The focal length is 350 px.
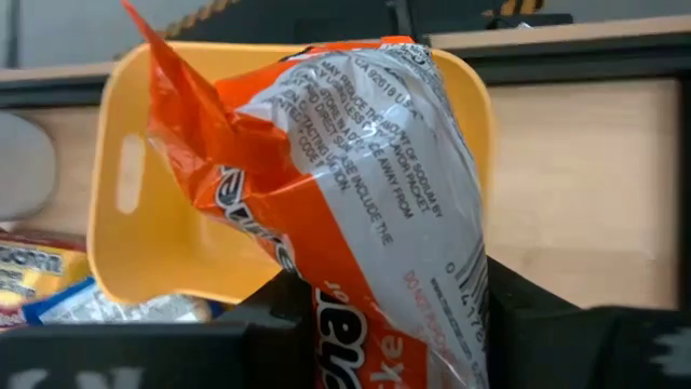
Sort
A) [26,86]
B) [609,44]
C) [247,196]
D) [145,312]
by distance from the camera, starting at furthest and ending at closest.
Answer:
[26,86]
[145,312]
[609,44]
[247,196]

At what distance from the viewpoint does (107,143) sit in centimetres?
19.6

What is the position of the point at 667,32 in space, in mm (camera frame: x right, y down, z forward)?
(180, -91, 194)

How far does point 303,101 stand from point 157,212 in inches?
8.01

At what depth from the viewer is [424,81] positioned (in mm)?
71

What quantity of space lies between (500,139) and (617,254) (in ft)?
0.31

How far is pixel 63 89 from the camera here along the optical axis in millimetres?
291

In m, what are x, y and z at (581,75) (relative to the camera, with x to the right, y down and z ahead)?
(0.141, -0.072, 0.207)

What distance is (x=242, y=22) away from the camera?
274mm

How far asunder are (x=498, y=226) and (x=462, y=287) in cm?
17.3

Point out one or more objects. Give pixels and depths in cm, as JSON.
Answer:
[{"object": "orange packet", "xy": [362, 314], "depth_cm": 6.7}]

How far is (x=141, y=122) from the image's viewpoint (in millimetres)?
214

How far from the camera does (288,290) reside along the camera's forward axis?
0.07m

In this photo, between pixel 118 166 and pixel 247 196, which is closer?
pixel 247 196

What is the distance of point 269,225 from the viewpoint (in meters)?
0.06

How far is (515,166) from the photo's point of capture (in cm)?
22.0

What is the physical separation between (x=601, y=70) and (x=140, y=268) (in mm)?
300

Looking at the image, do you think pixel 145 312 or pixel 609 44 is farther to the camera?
pixel 145 312
